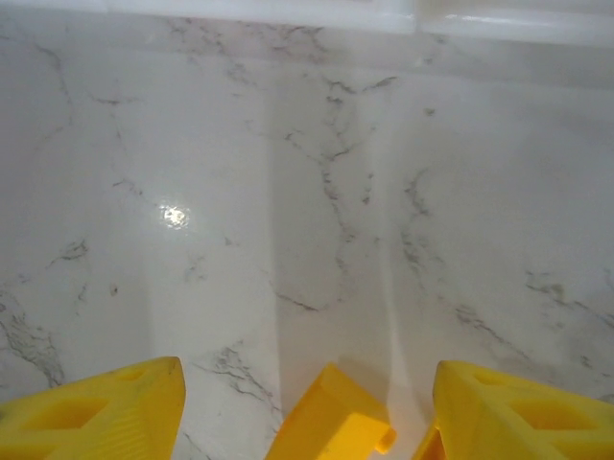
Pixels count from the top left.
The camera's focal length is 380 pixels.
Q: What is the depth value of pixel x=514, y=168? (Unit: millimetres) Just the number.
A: 147
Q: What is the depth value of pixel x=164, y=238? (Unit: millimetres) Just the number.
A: 164
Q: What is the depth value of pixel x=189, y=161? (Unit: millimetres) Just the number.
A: 166
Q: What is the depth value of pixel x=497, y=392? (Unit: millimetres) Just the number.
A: 72
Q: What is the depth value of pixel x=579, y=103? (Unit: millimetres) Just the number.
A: 146
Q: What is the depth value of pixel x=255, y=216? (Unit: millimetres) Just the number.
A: 160
